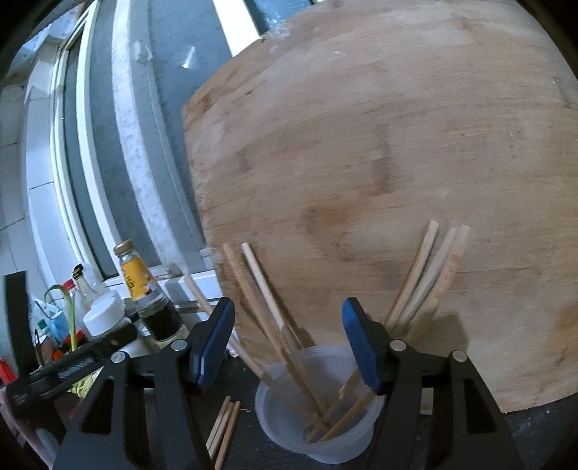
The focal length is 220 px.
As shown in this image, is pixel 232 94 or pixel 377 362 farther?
pixel 232 94

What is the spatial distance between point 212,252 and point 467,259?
0.855 feet

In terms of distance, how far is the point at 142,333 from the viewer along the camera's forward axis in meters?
0.30

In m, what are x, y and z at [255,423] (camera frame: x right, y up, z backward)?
(-0.042, -0.221, -0.209)

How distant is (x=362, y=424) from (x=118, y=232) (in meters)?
0.47

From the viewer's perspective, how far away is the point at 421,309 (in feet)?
0.38

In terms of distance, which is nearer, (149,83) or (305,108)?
(305,108)

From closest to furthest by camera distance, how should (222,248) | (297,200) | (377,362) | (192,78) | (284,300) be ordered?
(377,362) → (297,200) → (284,300) → (222,248) → (192,78)

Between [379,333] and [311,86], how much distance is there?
15.9cm

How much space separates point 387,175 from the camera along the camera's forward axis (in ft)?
0.41

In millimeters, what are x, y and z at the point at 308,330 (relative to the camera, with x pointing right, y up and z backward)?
(18, -84, -205)

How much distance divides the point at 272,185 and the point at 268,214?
0.03 meters

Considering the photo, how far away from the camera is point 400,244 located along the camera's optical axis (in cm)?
13.2

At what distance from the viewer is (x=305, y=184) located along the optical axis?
162mm

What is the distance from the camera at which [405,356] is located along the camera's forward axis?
6.6 centimetres

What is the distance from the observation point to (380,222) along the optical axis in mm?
136

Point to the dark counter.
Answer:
(253,456)

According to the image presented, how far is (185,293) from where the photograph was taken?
33.3cm
